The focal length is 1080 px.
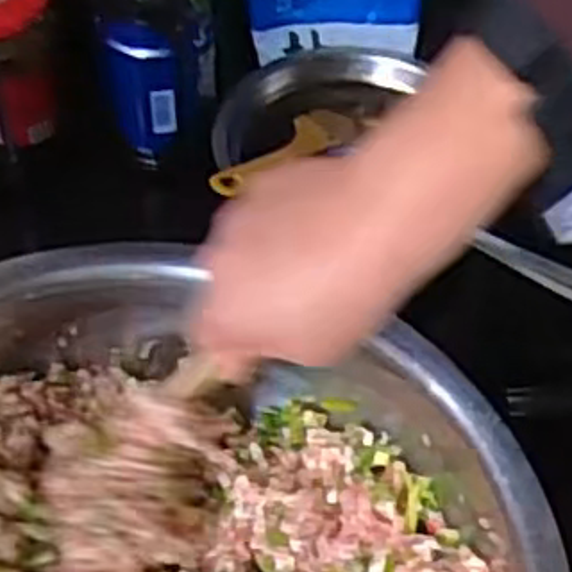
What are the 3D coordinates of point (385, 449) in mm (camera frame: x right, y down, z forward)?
(50, 82, 533)

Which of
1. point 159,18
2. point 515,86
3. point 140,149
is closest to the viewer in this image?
point 515,86

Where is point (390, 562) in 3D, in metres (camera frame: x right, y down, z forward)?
(0.049, 0.128, 0.491)

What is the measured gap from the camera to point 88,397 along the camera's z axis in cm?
55.3

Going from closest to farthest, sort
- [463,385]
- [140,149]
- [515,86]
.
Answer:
[515,86], [463,385], [140,149]

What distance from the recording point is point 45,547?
1.605 feet

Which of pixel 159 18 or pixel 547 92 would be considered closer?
pixel 547 92

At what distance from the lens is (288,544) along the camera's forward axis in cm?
51.6

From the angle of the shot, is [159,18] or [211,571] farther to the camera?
[159,18]

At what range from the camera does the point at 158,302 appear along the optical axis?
0.546 metres

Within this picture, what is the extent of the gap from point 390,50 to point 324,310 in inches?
12.58

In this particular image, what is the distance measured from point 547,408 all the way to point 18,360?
0.349 metres

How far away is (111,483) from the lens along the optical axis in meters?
0.493

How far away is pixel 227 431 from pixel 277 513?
0.187 ft

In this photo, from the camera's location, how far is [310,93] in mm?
741

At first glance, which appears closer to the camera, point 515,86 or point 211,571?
point 515,86

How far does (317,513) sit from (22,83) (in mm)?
310

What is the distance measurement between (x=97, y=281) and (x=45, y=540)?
0.128 m

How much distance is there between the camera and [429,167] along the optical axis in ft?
1.335

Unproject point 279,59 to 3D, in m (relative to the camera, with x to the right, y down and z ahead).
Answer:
(-0.004, -0.147, 0.722)

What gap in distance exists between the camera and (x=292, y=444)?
0.554 m

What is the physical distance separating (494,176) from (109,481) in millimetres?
224

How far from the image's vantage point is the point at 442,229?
41.9 centimetres
